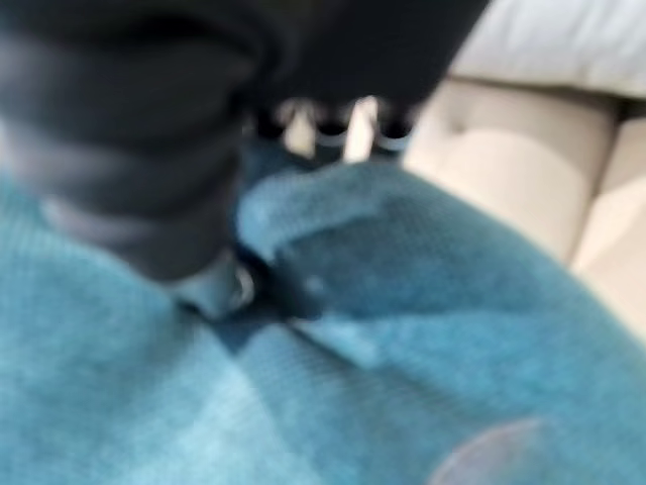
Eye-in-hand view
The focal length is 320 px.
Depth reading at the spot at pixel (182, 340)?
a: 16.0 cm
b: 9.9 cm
b
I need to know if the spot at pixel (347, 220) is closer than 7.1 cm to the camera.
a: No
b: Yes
a
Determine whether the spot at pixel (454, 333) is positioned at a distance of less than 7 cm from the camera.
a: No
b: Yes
a
